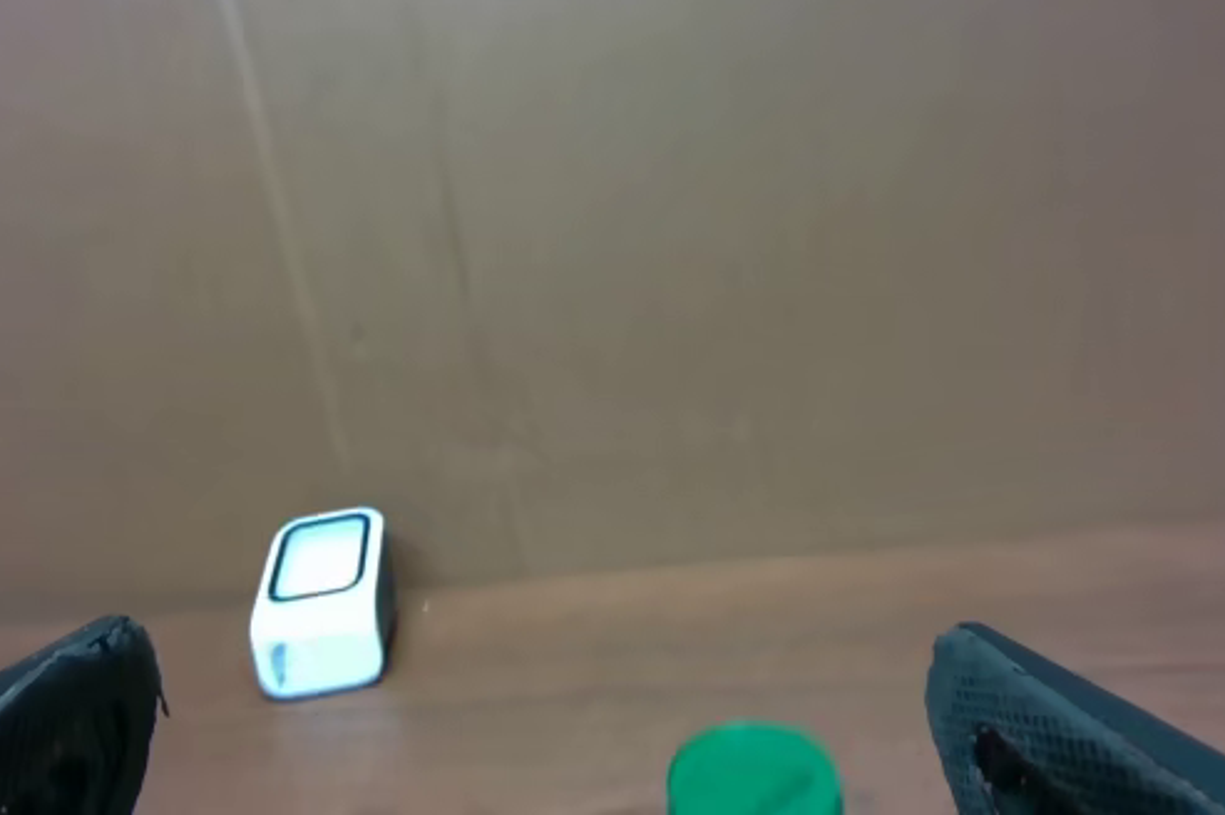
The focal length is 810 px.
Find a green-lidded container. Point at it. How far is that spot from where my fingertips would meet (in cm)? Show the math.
Where the fingertips would meet: pixel (547, 660), depth ≈ 9.5 cm
Green-lidded container: pixel (751, 769), depth ≈ 30.9 cm
Ahead = object depth - fingertip depth = 30.9 - 9.5 = 21.4 cm
Right of the fingertips ≈ 7.8 cm
Down from the fingertips ≈ 12.1 cm
Total distance = √(ahead² + right² + down²) = √(21.4² + 7.8² + 12.1²) = 25.8 cm
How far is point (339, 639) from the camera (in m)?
0.55
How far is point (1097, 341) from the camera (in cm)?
55.0
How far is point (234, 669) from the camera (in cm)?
61.7
